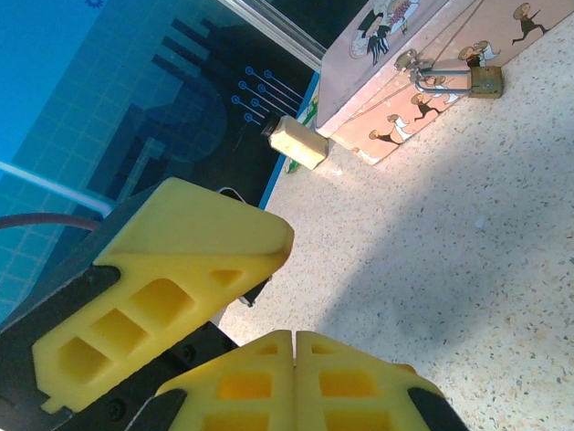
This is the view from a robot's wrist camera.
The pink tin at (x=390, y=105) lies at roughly 366 millimetres from the camera.
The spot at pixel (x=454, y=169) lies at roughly 320 millimetres from the camera.
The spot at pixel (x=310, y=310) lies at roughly 414 millimetres from the camera.
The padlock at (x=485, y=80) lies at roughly 310 millimetres from the camera.
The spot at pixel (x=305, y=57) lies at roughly 808 millimetres from the camera.
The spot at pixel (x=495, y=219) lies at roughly 263 millimetres from the camera.
